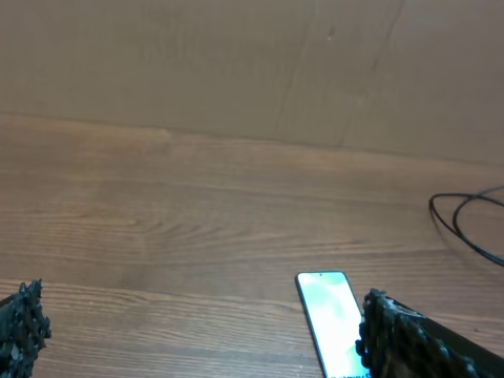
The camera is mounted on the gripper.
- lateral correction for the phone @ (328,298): right
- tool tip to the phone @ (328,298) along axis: 11.3 inches
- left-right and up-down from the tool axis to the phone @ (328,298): right: 6.7 inches, down: 10.7 inches
